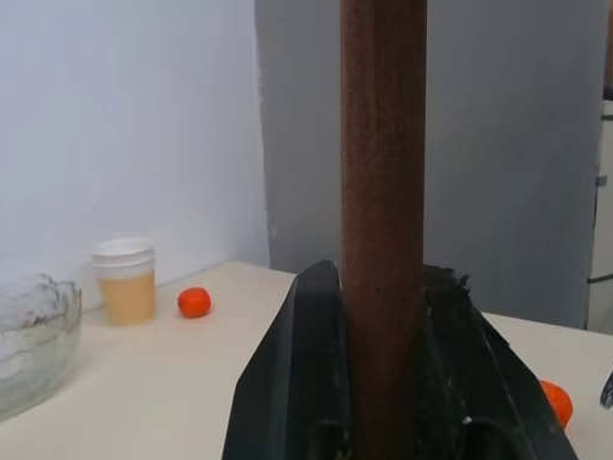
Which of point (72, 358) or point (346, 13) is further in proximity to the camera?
point (72, 358)

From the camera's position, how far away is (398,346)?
2.67 inches

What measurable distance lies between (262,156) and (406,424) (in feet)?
3.005

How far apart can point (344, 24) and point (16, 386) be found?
482 mm

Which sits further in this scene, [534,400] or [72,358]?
[72,358]

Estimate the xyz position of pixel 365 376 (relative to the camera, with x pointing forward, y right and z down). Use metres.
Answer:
(0.069, 0.009, 0.021)

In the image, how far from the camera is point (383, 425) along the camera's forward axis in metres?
0.070

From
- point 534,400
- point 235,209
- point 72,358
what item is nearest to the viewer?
point 534,400

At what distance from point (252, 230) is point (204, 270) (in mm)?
155

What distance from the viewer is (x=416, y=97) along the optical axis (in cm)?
6.8

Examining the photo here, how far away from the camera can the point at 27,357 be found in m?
0.442

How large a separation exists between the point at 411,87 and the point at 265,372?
4.4 centimetres

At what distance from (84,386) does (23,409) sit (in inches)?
2.13

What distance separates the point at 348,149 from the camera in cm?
7.0

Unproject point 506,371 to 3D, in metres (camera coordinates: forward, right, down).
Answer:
(0.060, 0.026, 0.018)

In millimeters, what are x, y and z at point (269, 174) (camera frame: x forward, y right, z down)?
(975, -74, -112)

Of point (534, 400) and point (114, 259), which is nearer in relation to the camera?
point (534, 400)

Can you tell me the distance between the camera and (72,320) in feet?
1.639

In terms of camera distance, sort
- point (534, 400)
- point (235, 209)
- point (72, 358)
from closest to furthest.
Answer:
point (534, 400) → point (72, 358) → point (235, 209)

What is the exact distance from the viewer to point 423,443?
0.066 m

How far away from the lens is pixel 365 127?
6.8cm

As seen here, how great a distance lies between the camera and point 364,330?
0.068 metres
